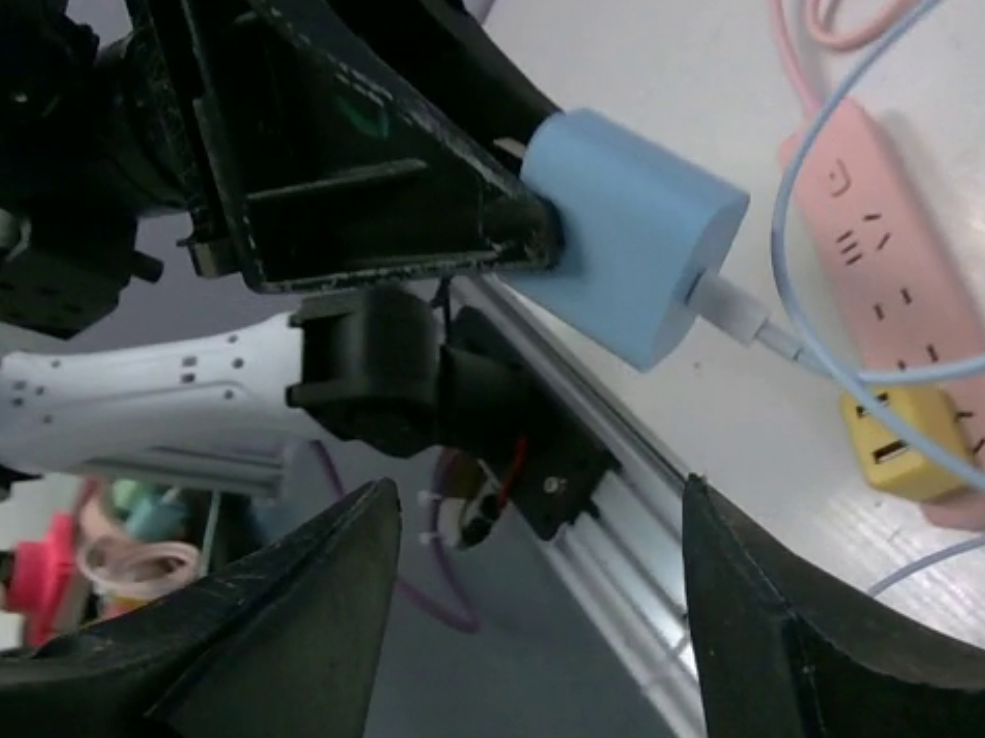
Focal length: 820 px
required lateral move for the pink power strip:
Right
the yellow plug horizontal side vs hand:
Right
